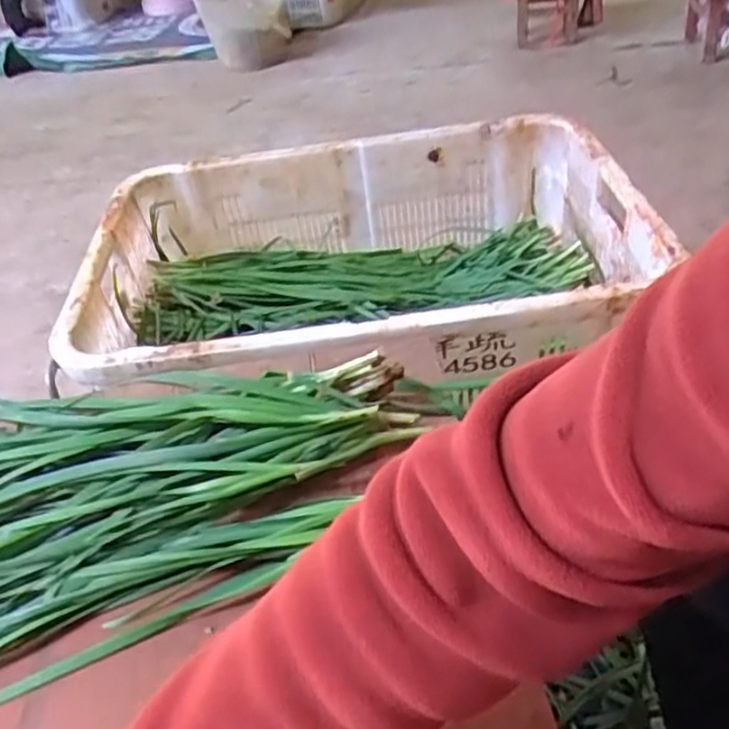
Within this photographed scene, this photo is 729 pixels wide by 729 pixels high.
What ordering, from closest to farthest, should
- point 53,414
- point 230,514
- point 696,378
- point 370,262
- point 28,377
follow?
point 696,378 < point 230,514 < point 53,414 < point 370,262 < point 28,377

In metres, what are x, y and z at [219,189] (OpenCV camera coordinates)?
(-0.196, -0.237, 0.959)

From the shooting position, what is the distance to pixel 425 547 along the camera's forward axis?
0.29 m

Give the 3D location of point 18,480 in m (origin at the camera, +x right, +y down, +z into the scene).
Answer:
(-0.278, 0.093, 0.568)

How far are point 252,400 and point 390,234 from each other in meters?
0.56

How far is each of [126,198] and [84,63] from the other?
97.8 cm

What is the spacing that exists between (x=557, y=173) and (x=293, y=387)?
0.61 m

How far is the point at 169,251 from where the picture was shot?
3.359 feet

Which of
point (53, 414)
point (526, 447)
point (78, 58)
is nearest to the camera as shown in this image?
point (526, 447)

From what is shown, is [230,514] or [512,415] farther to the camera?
[230,514]

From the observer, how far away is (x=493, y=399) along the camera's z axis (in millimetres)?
302

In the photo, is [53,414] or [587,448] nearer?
[587,448]

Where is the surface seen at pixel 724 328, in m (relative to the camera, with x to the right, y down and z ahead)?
(0.114, -0.011, 0.225)

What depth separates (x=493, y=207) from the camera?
103.0 cm

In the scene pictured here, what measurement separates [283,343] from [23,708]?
0.35 metres

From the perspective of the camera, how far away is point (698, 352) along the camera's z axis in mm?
230

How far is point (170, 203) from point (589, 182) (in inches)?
21.45

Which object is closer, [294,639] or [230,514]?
[294,639]

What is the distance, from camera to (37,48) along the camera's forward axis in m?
1.86

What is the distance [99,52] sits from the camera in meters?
1.65

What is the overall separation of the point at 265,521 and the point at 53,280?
3.565ft

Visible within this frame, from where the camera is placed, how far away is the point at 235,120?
1.61m

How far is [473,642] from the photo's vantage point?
29.7cm
